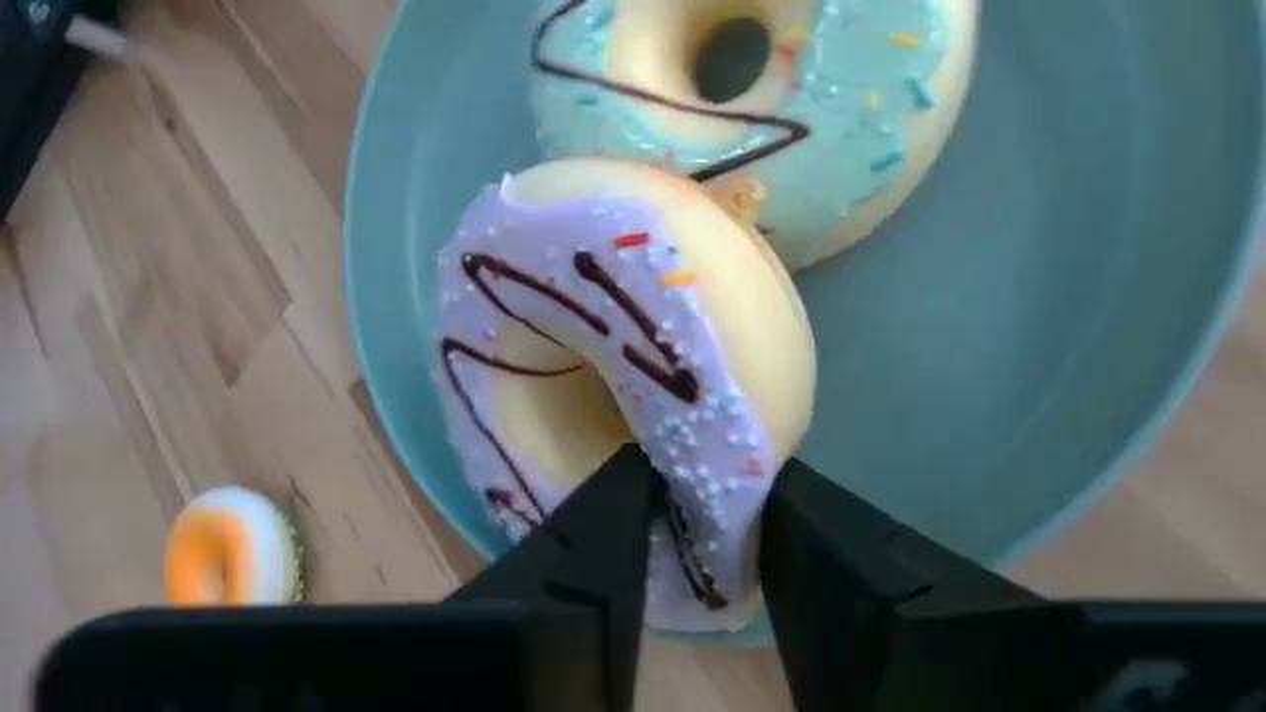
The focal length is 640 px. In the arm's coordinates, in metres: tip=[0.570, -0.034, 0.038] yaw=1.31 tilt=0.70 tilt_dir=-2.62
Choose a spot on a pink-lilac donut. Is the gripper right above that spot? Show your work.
Pink-lilac donut: pixel (633, 376)
Going straight down, the gripper lands at: (704, 467)
Error right in the image ≈ -0.002 m
Error up in the image ≈ 0.014 m
Image right, in the arm's axes = (cos(yaw), sin(yaw)) = (cos(1.31), sin(1.31)) = (0.258, 0.966)
Image up, in the arm's axes = (-sin(yaw), cos(yaw)) = (-0.966, 0.258)
Move = error right × image right + error up × image up = -0.002 × (0.258, 0.966) + 0.014 × (-0.966, 0.258) = (-0.014, 0.002) m
Goal = tip + move = (0.570, -0.034) + (-0.014, 0.002) = (0.556, -0.032) m
Distance to move = √((-0.014)² + 0.002²) = 0.014 m
Lined up (within 0.02 m)? 0.014 < 0.02, so yes
